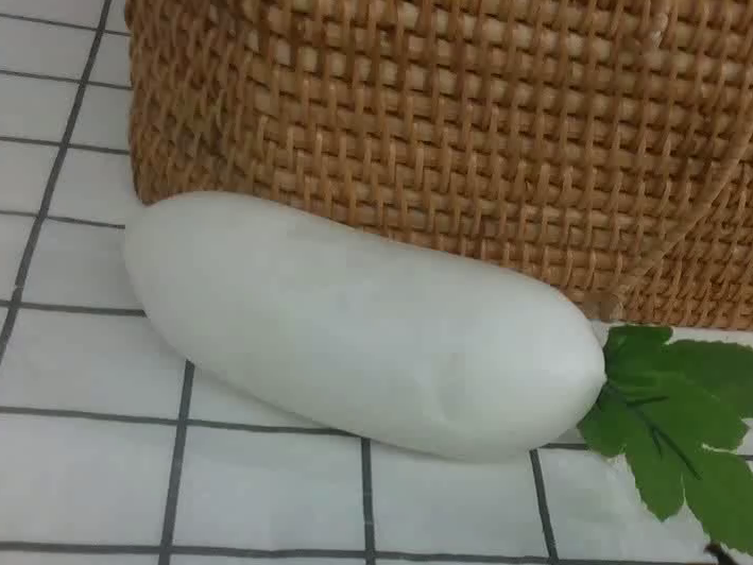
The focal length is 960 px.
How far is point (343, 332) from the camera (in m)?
0.248
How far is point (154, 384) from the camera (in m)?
0.274
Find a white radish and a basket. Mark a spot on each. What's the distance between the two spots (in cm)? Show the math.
White radish: pixel (403, 342), depth ≈ 24.6 cm
Basket: pixel (657, 148), depth ≈ 25.5 cm
Offset across the image ≈ 8.5 cm
Depth offset = 25.5 − 24.6 = 0.9 cm
Distance = √(offset across the image² + depth offset²) = √(8.5² + 0.9²) = 8.5 cm
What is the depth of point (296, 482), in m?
0.261
